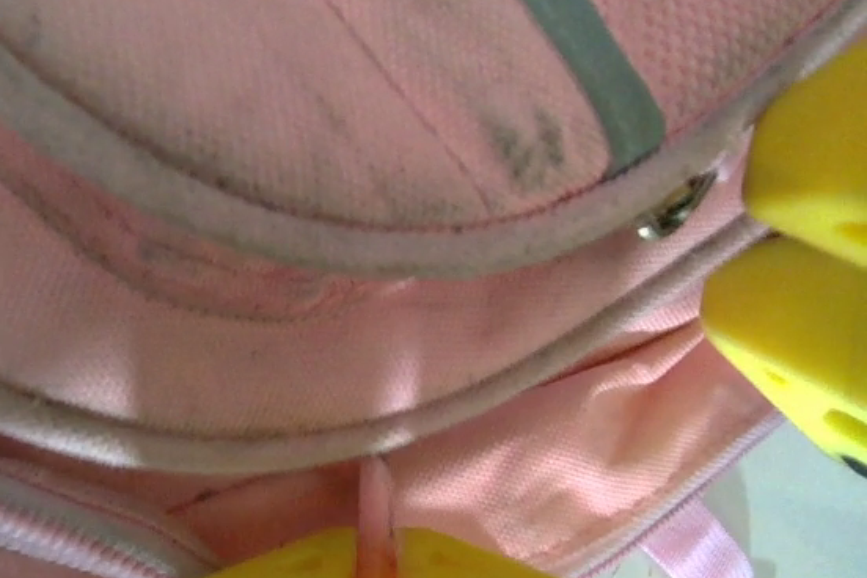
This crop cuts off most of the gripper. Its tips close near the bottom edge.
1. Work out how far the gripper fingertips are from the student bag at column 255, row 128. Use inches. Leave out the unit.
2.5
